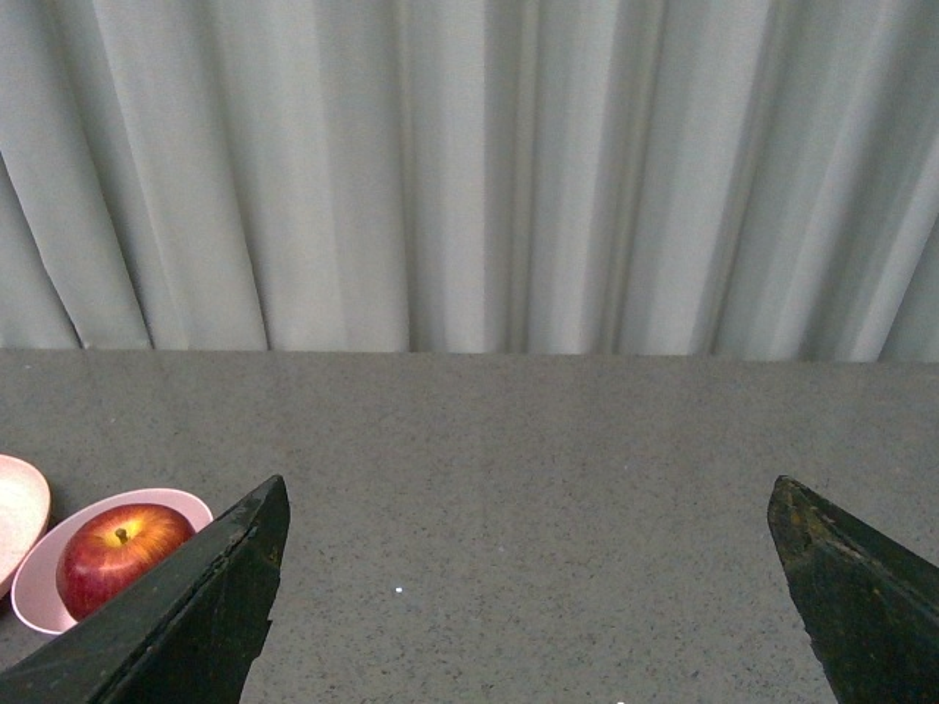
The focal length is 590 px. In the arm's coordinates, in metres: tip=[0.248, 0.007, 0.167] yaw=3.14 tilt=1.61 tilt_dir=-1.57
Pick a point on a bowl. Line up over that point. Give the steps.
Bowl: pixel (37, 602)
Going straight down, the gripper lands: below the image
Offset right in the image ≈ -0.297 m
Offset up in the image ≈ 0.184 m
Image right, in the arm's axes = (cos(yaw), sin(yaw)) = (cos(3.14), sin(3.14)) = (-1.000, 0.002)
Image up, in the arm's axes = (-sin(yaw), cos(yaw)) = (-0.002, -1.000)
Move = offset right * image right + offset up * image up = -0.297 * (-1.000, 0.002) + 0.184 * (-0.002, -1.000) = (0.297, -0.185) m
New position = tip + move = (0.248, 0.007) + (0.297, -0.185) = (0.545, -0.178) m
Length of the move = sqrt(0.297^2 + (-0.185)^2) = 0.350 m
Already lined up (within 0.02 m)? 0.350 >= 0.02, so no
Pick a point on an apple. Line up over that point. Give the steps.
Apple: pixel (128, 539)
Going straight down, the gripper lands: below the image
Offset right in the image ≈ -0.219 m
Offset up in the image ≈ 0.182 m
Image right, in the arm's axes = (cos(yaw), sin(yaw)) = (cos(3.14), sin(3.14)) = (-1.000, 0.002)
Image up, in the arm's axes = (-sin(yaw), cos(yaw)) = (-0.002, -1.000)
Move = offset right * image right + offset up * image up = -0.219 * (-1.000, 0.002) + 0.182 * (-0.002, -1.000) = (0.219, -0.182) m
New position = tip + move = (0.248, 0.007) + (0.219, -0.182) = (0.467, -0.175) m
Length of the move = sqrt(0.219^2 + (-0.182)^2) = 0.285 m
Already lined up (within 0.02 m)? 0.285 >= 0.02, so no
